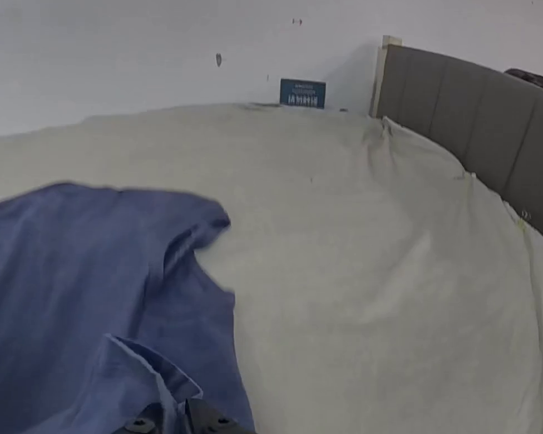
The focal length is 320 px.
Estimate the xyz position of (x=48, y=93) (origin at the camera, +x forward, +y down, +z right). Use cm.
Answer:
(87.8, -48.0, -74.1)

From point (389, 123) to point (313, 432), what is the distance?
0.930m

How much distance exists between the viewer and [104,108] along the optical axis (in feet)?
3.199

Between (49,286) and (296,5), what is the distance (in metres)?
1.144

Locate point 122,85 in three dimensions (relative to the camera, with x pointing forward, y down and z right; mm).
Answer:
(959, -475, -482)

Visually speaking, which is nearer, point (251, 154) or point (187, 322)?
point (187, 322)

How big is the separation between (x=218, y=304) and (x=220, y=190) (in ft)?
0.804

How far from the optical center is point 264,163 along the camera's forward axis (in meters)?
0.624

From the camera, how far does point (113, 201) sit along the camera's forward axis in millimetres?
426

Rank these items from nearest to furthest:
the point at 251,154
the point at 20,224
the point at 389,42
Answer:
1. the point at 20,224
2. the point at 251,154
3. the point at 389,42

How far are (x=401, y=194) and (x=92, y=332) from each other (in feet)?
1.839

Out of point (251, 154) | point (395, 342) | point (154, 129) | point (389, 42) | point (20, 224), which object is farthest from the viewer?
point (389, 42)

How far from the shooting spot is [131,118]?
88.7 centimetres

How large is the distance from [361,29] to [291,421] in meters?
1.275

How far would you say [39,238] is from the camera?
334 millimetres

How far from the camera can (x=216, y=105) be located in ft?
3.444

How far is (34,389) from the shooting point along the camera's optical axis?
0.189 m

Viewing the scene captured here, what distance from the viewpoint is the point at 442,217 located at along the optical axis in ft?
1.766

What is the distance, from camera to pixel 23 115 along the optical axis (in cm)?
87.6

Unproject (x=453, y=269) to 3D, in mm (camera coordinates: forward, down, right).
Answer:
(424, 64, 272)

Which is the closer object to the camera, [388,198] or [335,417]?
[335,417]

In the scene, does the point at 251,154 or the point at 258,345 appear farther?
the point at 251,154

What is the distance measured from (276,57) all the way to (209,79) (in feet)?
0.832
